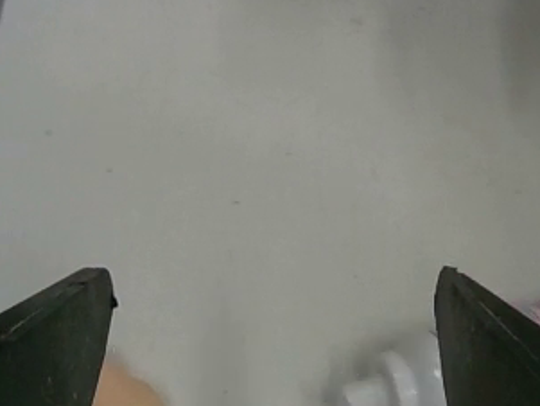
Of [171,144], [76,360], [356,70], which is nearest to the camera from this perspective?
[76,360]

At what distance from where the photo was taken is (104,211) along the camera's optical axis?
35.2 centimetres

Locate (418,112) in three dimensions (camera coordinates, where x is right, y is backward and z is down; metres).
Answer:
(0.087, -0.405, -0.052)

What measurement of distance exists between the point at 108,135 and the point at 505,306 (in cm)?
28.3

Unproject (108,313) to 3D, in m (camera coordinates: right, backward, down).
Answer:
(-0.035, -0.155, 0.024)

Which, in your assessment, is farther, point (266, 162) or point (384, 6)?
point (384, 6)

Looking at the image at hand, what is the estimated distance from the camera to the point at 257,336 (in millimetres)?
335

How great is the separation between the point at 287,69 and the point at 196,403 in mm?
193

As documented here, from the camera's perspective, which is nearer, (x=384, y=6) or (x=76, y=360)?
(x=76, y=360)

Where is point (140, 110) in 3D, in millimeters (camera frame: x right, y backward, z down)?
(-68, -379, -49)

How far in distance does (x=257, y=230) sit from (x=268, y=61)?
0.106 meters

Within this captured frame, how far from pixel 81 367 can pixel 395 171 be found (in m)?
0.276

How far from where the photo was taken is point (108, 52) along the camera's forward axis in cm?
39.2

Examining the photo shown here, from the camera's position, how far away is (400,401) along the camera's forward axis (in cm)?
29.6

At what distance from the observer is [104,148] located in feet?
1.202

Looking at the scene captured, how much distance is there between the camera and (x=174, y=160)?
369 mm

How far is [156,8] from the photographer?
0.410 metres

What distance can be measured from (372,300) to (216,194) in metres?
0.096

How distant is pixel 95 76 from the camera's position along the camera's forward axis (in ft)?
1.261

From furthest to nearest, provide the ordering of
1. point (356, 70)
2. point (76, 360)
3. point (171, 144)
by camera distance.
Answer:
point (356, 70) → point (171, 144) → point (76, 360)

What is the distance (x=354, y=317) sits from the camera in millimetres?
346

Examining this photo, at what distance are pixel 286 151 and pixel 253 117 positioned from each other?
27mm
